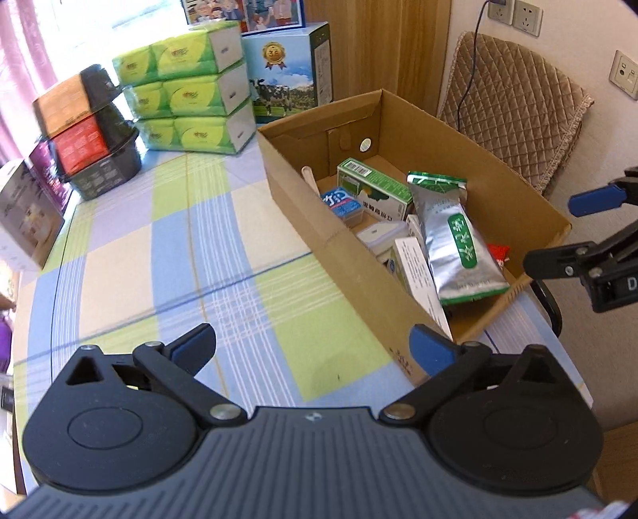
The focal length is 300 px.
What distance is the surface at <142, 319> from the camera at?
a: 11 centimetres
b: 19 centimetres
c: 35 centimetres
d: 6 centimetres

c

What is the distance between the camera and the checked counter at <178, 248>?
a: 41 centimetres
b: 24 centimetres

a

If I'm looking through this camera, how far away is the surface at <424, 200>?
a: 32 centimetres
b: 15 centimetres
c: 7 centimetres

a

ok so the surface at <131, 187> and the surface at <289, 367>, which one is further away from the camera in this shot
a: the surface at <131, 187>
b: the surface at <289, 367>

a

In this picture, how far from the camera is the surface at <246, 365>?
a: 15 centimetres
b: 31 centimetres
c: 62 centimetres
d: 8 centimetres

b

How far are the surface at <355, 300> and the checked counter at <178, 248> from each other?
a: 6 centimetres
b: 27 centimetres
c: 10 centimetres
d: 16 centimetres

b

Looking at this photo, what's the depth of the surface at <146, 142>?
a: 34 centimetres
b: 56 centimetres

b

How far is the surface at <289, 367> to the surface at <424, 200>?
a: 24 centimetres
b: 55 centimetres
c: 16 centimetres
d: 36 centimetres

a

